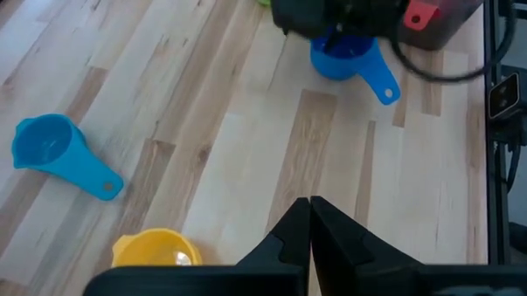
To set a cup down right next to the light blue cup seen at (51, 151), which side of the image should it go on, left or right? left
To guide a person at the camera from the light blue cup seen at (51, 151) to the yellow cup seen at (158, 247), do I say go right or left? right
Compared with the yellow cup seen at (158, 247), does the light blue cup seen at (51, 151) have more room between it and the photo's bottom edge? yes
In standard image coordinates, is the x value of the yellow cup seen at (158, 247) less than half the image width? yes
